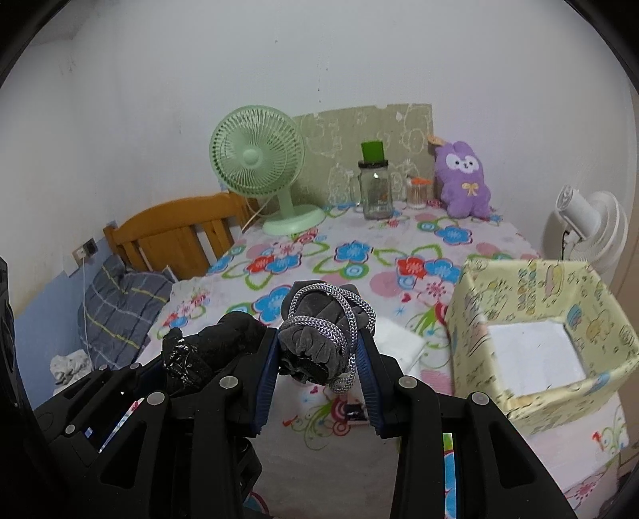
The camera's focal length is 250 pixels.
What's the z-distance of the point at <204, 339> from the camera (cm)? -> Maybe 12.1 centimeters.
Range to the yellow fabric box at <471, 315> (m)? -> It's roughly 0.168 meters from the lens.
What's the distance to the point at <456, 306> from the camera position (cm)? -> The depth is 22.2 centimeters.
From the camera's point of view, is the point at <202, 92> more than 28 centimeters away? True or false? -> true
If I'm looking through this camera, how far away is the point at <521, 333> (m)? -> Estimated at 0.214 meters.
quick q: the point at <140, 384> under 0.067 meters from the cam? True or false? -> false
